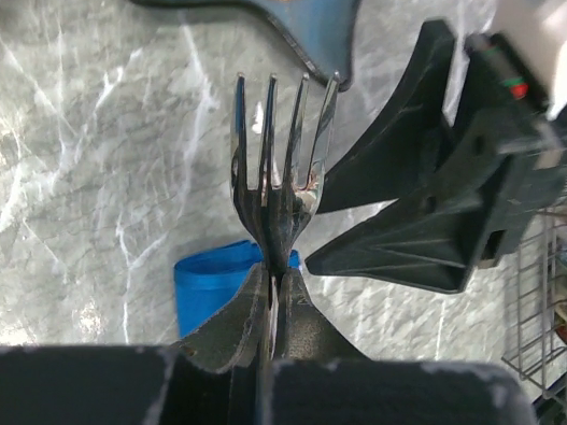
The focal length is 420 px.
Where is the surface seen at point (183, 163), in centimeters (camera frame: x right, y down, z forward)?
(-6.1, -3.0, 26.2)

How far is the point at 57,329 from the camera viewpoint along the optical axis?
0.783 ft

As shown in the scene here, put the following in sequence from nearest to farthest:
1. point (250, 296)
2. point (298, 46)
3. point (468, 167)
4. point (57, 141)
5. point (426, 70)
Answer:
point (250, 296)
point (468, 167)
point (426, 70)
point (57, 141)
point (298, 46)

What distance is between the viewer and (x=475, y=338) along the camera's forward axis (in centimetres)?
43.2

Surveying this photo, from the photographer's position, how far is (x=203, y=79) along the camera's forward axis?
0.262 meters

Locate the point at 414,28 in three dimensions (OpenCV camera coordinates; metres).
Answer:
(0.106, -0.148, 0.339)

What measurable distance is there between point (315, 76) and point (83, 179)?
14.8cm

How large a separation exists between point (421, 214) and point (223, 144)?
14.2cm

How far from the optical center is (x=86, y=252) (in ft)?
0.792

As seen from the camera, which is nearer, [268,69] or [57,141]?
[57,141]

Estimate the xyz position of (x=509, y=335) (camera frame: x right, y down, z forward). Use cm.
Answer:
(25.7, 13.9, 46.3)

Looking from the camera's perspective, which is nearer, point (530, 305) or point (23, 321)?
point (23, 321)

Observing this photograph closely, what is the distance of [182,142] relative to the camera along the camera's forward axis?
26.0 cm

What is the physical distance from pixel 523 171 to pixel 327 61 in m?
0.152

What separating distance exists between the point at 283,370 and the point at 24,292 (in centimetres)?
24.3

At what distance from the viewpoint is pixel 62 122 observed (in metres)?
0.228

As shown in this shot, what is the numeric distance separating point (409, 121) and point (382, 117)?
0.049 feet

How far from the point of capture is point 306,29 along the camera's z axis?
0.272m

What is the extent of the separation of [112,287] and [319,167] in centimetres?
17.7

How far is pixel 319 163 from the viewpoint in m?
0.127

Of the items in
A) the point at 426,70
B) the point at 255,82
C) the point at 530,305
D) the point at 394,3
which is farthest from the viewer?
the point at 530,305

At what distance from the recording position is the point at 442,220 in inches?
7.52

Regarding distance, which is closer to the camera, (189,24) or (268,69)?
(189,24)
